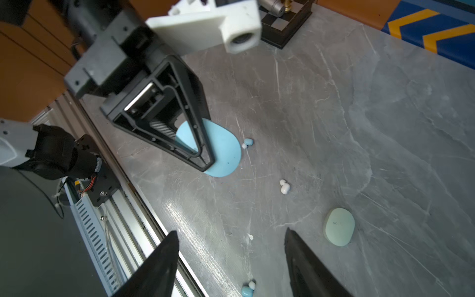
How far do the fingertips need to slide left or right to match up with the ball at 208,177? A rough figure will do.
not found
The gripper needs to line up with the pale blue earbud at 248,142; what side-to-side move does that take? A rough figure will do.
right by 32 millimeters
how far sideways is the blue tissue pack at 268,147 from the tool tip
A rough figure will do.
no blue tissue pack in view
